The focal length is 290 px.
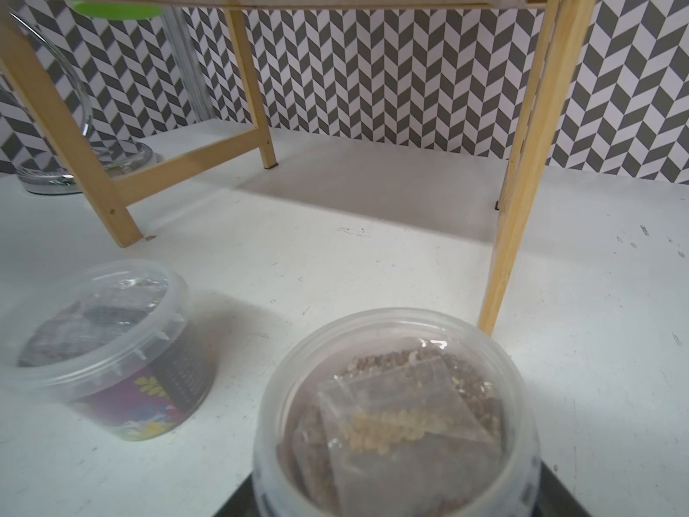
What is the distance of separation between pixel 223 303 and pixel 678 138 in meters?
0.61

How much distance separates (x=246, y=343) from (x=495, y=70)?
0.50m

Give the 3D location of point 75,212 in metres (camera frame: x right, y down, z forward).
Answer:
(-0.293, -0.046, 0.364)

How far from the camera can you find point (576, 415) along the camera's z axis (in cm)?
14.5

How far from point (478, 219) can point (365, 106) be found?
340mm

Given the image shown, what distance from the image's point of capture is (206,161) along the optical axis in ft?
1.18

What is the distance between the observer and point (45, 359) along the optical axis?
0.13 m

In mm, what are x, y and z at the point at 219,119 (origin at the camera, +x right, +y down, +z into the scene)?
(-269, -286, 694)

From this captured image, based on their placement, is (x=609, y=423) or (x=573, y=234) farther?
(x=573, y=234)

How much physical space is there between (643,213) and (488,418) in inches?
16.04

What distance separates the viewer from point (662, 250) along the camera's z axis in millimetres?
253

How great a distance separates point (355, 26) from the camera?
500 millimetres

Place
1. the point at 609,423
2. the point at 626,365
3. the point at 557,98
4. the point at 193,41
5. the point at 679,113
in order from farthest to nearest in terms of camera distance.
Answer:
the point at 193,41 > the point at 679,113 > the point at 626,365 > the point at 609,423 > the point at 557,98

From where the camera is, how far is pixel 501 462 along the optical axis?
0.202 ft

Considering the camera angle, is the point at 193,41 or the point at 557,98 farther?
the point at 193,41

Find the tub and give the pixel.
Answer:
(392, 416)

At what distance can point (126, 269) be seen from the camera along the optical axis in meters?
0.17

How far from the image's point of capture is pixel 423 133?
51.8cm
